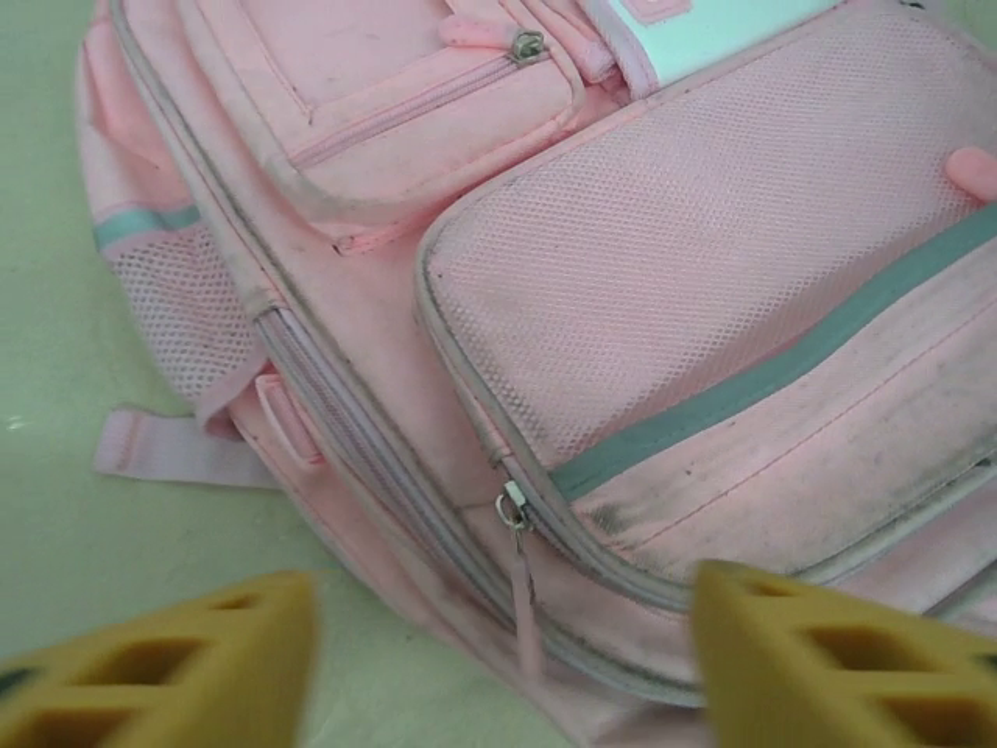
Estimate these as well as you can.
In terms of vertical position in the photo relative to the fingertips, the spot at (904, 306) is further up.
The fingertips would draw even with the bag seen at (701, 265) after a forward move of 118 mm.
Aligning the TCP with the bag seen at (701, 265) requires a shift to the right.
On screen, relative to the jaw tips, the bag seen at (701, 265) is higher.
